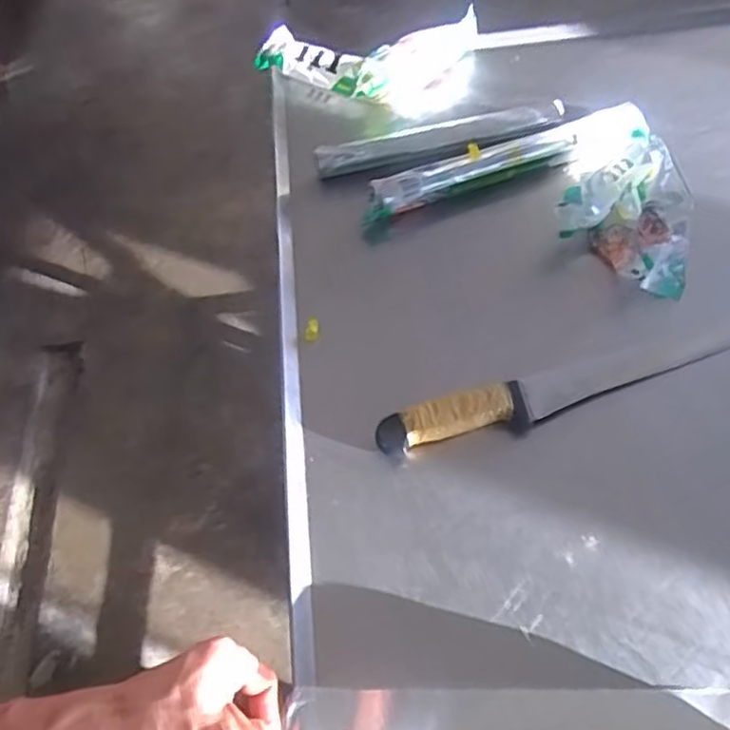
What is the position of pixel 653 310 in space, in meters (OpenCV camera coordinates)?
(0.291, -0.055, 0.672)

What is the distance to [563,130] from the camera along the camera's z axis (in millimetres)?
778

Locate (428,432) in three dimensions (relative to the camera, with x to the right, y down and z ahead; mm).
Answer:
(56, 60, 588)

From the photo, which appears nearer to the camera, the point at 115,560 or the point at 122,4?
the point at 115,560

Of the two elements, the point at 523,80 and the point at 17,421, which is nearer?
the point at 523,80

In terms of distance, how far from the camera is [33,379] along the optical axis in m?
1.575

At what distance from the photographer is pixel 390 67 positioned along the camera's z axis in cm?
87.3

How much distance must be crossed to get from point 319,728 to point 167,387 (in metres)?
1.214

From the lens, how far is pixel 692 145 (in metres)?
0.802

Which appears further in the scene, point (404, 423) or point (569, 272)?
point (569, 272)

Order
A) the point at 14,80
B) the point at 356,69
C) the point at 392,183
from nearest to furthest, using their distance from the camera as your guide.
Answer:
the point at 392,183
the point at 356,69
the point at 14,80

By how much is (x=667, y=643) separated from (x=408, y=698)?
0.659 feet

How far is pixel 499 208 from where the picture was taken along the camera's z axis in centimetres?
79.2

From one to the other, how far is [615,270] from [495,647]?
1.336 ft

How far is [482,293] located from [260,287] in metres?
0.991

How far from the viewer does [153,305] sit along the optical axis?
5.479 ft

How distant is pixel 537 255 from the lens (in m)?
0.764

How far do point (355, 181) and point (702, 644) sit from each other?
0.590 metres

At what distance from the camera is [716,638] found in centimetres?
50.4

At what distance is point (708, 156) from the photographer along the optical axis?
0.786m

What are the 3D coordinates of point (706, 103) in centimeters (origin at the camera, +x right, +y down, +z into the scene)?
(44.0, -33.7, 85.7)

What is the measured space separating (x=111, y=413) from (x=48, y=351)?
0.748 feet

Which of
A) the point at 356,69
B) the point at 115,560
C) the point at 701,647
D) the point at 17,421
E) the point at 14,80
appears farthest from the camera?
the point at 14,80
